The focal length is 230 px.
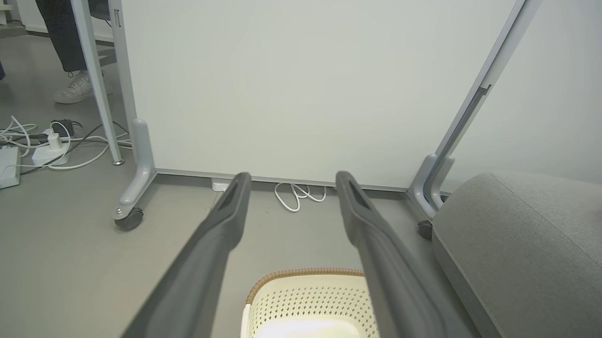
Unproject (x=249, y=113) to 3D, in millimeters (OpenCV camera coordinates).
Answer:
(-150, -141, 665)

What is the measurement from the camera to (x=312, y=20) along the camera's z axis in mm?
555

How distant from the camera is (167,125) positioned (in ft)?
2.155

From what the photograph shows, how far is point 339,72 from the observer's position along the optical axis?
2.065ft

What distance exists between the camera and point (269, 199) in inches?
32.36

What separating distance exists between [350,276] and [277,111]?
1.527 ft

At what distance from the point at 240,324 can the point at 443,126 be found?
2.672 feet

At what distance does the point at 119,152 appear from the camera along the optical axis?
0.831 meters

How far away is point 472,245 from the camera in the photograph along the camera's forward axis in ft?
1.740

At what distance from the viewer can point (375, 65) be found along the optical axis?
629 millimetres

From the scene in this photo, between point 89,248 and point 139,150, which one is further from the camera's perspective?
point 139,150

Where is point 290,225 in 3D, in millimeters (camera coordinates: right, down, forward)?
(-34, 205, 738)

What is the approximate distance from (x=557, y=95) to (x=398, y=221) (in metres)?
0.678

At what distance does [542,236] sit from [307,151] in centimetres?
58.1

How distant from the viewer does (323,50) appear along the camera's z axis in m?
0.594

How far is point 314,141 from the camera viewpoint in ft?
2.430

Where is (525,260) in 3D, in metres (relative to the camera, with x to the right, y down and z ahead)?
(0.425, 0.188, 0.415)

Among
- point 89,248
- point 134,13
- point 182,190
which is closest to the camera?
point 134,13

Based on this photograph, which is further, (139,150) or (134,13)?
(139,150)

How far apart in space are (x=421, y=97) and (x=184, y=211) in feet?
2.650

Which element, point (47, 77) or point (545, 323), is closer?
point (545, 323)

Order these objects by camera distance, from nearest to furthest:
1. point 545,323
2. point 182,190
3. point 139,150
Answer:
point 545,323 < point 139,150 < point 182,190

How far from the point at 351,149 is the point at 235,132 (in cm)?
37.7
